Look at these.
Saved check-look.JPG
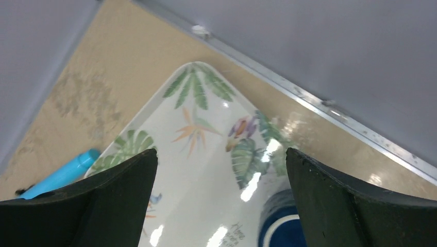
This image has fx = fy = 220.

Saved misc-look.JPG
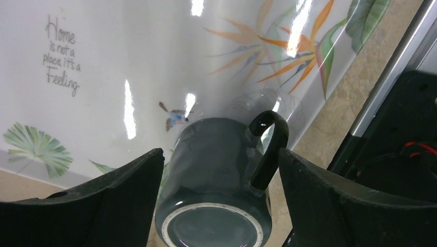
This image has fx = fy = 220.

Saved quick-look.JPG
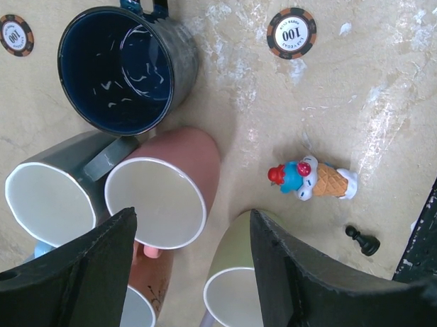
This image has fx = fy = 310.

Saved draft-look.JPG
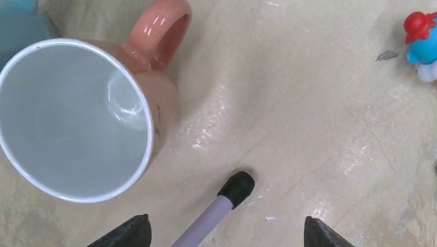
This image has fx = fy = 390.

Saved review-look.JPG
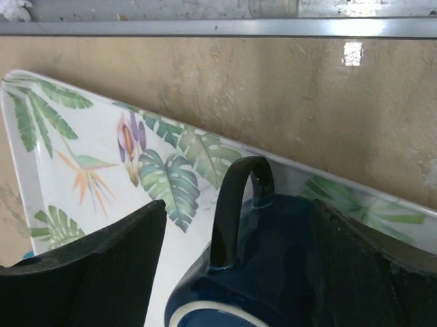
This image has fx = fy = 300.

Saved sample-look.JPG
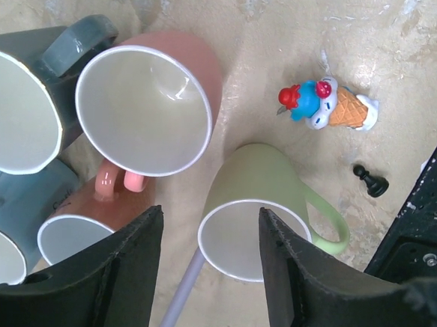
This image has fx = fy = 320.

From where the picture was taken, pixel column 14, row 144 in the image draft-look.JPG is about 202 millimeters away.
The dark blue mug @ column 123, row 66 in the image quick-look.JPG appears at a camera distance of 283 millimeters.
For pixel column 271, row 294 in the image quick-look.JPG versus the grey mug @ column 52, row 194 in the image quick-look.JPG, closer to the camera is pixel column 271, row 294 in the image quick-look.JPG.
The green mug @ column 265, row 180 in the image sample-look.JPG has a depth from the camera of 228 millimeters.
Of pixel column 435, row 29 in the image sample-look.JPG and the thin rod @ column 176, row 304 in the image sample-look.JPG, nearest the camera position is pixel column 435, row 29 in the image sample-look.JPG.
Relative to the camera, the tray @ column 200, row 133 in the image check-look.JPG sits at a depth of 332 millimeters.
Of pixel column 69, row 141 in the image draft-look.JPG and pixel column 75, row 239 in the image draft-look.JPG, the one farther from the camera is pixel column 75, row 239 in the image draft-look.JPG.
